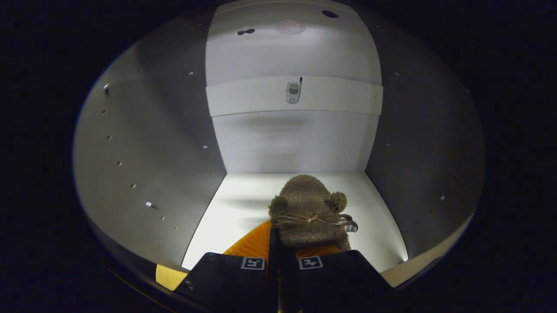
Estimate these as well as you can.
From the camera's viewpoint, the farther of point <218, 125> and point <178, 178> is point <218, 125>.
In the depth comparison of point <269, 118> and point <252, 181>, the closer one is point <269, 118>.
Point <260, 190> is at a depth of 27.6 centimeters.
Of point <233, 170> and point <377, 151>, the one sitting further away is point <233, 170>.
The segment joining point <377, 151> and point <269, 118> has a length of 23.4 centimeters.
